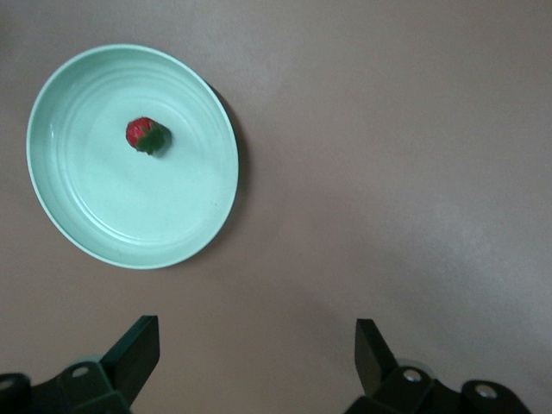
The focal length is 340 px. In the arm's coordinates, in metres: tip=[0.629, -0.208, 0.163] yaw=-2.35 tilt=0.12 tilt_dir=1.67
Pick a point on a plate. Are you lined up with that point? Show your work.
Plate: at (129, 203)
Going straight down, the gripper lands at: (280, 245)
Error right in the image ≈ -0.147 m
Error up in the image ≈ 0.043 m
Image right, in the arm's axes = (cos(yaw), sin(yaw)) = (cos(-2.35), sin(-2.35)) = (-0.703, -0.711)
Image up, in the arm's axes = (-sin(yaw), cos(yaw)) = (0.711, -0.703)
Move = error right × image right + error up × image up = -0.147 × (-0.703, -0.711) + 0.043 × (0.711, -0.703) = (0.134, 0.074) m
New position = tip + move = (0.629, -0.208) + (0.134, 0.074) = (0.763, -0.134) m
Distance to move = √(0.134² + 0.074²) = 0.153 m
Lined up (within 0.02 m)? 0.153 ≥ 0.02, so no
